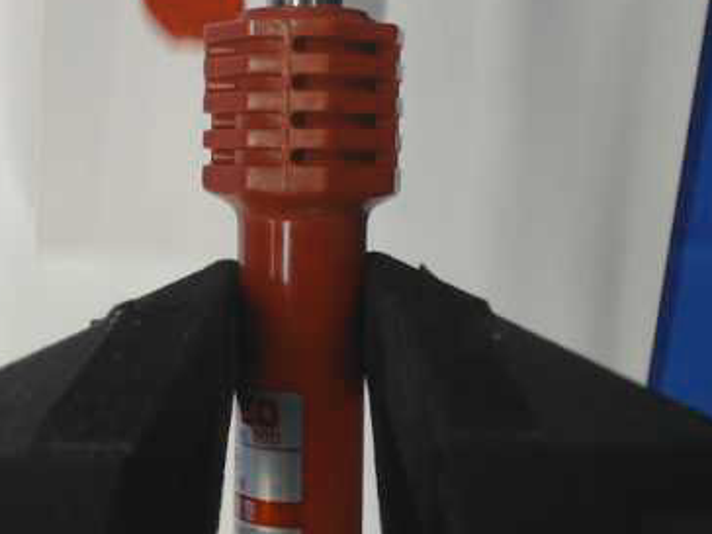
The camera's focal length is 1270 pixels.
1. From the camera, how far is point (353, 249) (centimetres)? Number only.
15.6
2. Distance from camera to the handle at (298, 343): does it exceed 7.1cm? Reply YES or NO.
YES
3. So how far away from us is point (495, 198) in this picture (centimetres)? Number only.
28.3
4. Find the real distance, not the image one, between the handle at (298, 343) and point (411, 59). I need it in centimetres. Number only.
12.7
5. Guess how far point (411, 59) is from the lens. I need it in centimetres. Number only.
26.8
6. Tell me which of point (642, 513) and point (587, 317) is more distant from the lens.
point (587, 317)
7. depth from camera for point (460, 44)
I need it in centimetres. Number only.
27.0
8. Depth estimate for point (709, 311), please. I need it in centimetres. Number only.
30.8
